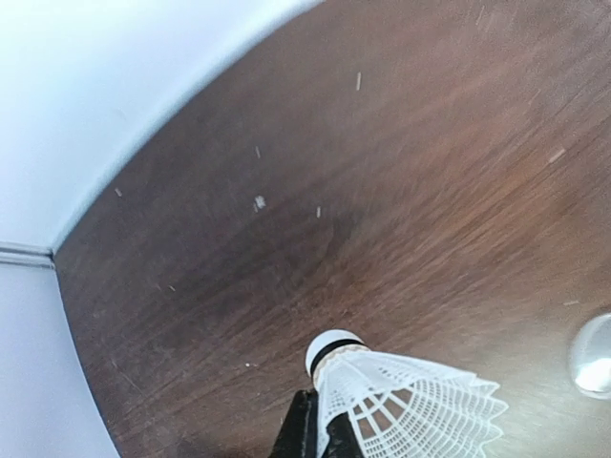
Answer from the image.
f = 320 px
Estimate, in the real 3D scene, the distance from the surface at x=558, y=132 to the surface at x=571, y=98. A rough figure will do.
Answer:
0.04 m
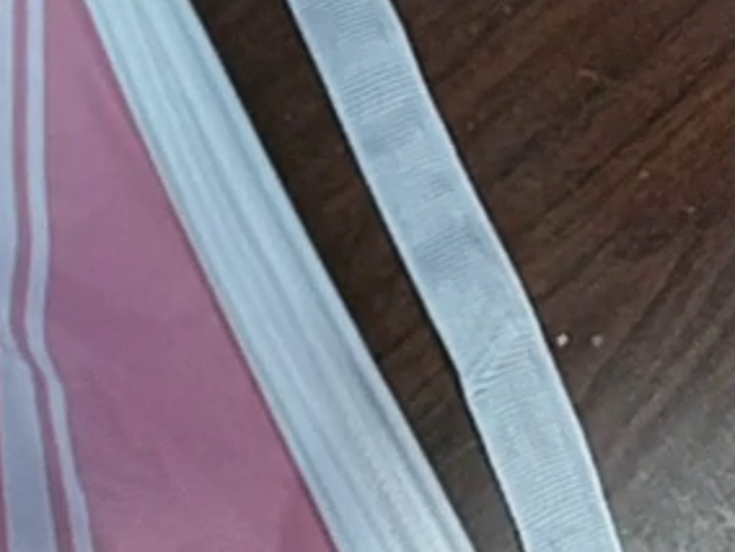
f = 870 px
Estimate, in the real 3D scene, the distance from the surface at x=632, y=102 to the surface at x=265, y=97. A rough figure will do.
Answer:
0.08 m
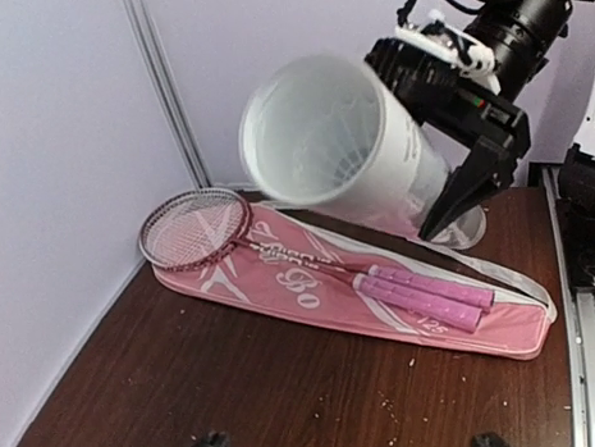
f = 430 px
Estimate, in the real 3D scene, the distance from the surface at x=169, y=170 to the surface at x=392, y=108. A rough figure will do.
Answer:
0.81 m
